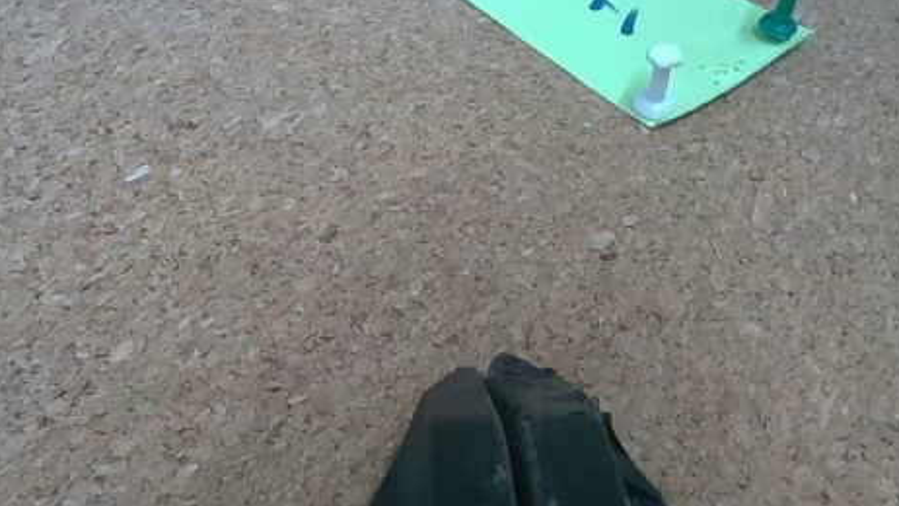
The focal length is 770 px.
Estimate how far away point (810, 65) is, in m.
0.156
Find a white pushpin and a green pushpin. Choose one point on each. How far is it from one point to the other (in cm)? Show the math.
White pushpin: at (654, 106), depth ~ 14.3 cm
Green pushpin: at (775, 24), depth ~ 15.6 cm
Gap across the image ~ 3.6 cm
Depth gap = 15.6 - 14.3 = 1.3 cm
Straight-line distance = sqrt(gap across the image**2 + depth gap**2) = sqrt(3.6**2 + 1.3**2) = 3.8 cm
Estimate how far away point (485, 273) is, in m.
0.118
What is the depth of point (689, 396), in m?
0.107
